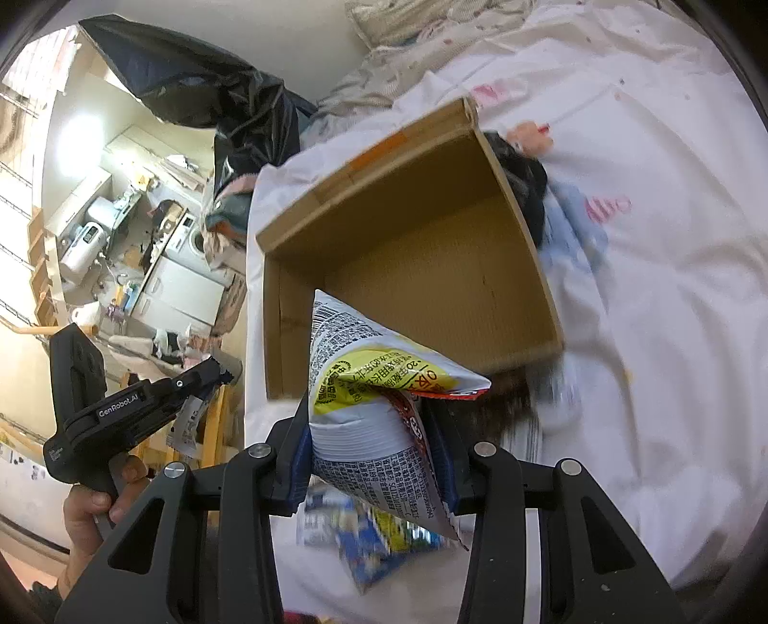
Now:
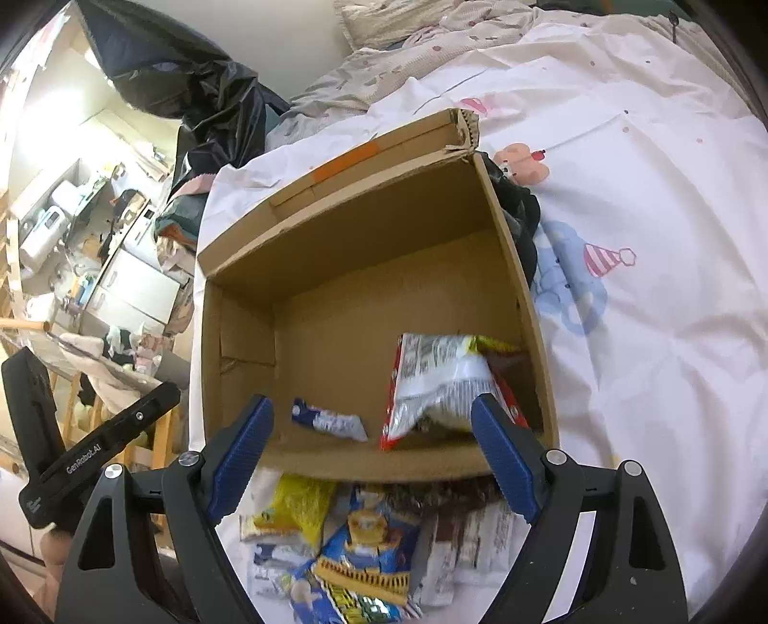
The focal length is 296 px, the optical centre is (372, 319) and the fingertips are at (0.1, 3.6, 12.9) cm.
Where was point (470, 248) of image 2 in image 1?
[487, 210]
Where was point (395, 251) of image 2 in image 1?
[426, 219]
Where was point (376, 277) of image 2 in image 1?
[412, 242]
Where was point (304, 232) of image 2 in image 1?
[349, 204]
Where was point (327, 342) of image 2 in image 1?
[375, 300]
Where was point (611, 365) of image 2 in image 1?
[616, 295]
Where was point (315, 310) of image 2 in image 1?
[362, 276]
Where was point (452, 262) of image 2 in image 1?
[474, 223]
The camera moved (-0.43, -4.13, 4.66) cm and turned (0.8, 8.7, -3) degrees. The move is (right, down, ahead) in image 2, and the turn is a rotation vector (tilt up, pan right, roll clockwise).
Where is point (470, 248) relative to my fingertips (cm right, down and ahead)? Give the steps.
In image 1: (487, 210)
Lens distortion: too large to triangulate
Depth ≈ 25.2 cm
Right of the camera ≈ 8.9 cm
Down from the camera ≈ -6.4 cm
From the fingertips = (right, down, depth) - fingertips = (8.9, -6.4, 25.2) - (0.1, 3.6, 12.9) = (8.8, -10.0, 12.3) cm
Between the fingers? no
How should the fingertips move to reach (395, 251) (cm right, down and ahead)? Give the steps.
In image 1: (426, 219)
Lens distortion: too large to triangulate
Depth ≈ 27.6 cm
Right of the camera = (x - centre x) · depth / focal length = (395 - 372) · 27.6 / 296 = 2.1 cm
Down from the camera = (y - centre y) · depth / focal length = (251 - 319) · 27.6 / 296 = -6.3 cm
From the fingertips = (right, down, depth) - fingertips = (2.1, -6.3, 27.6) - (0.1, 3.6, 12.9) = (2.0, -9.9, 14.7) cm
Between the fingers? no
